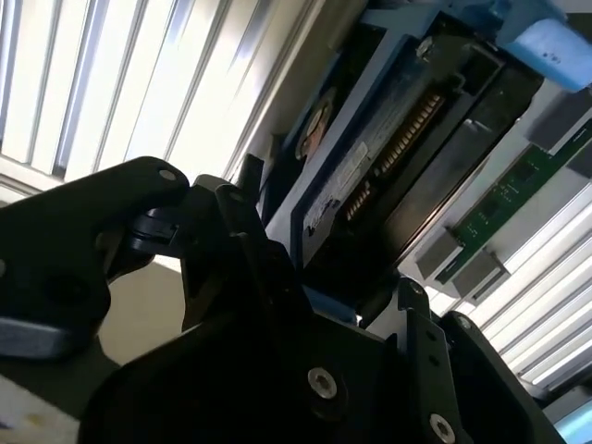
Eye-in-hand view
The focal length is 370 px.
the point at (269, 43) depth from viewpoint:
20 centimeters
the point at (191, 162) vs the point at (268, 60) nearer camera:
the point at (268, 60)
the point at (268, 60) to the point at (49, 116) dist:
15 centimeters
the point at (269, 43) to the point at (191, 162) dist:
9 centimeters
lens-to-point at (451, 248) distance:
25 centimeters
